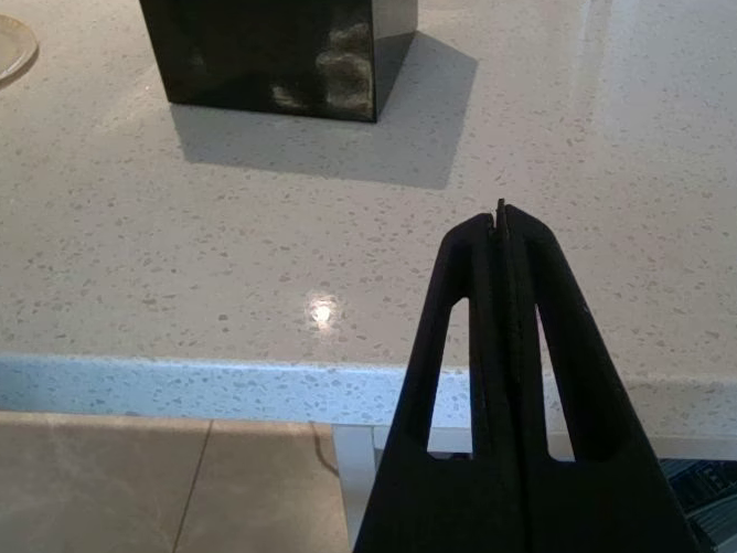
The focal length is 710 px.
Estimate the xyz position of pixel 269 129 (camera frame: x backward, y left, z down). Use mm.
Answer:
(-395, 52, -80)

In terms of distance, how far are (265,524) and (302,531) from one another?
6.1 centimetres

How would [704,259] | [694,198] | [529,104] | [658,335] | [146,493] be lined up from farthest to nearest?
[146,493] > [529,104] > [694,198] > [704,259] > [658,335]

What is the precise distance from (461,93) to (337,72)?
8.2 cm

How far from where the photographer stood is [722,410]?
0.26 metres

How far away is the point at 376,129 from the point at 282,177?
62 mm

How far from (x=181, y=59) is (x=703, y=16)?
35.0cm

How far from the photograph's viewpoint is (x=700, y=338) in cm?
26.5

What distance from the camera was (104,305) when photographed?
0.30m

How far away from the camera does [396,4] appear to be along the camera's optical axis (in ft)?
1.29

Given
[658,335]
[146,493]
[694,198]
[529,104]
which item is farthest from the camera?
[146,493]

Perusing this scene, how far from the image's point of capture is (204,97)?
408 millimetres

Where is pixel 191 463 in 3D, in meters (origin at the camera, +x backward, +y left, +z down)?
(-1.220, 0.288, 0.308)

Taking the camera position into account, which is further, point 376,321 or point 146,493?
point 146,493

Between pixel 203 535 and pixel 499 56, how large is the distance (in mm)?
934

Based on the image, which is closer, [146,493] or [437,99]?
[437,99]

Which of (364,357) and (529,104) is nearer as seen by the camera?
(364,357)

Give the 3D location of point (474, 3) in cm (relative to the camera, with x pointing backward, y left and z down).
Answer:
(-50.4, -7.8, -19.7)

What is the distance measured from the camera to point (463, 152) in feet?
1.21

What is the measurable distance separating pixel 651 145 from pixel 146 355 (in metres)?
0.27

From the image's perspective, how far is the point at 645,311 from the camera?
0.28m

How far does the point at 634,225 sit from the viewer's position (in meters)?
0.32

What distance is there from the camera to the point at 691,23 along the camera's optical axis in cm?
46.6
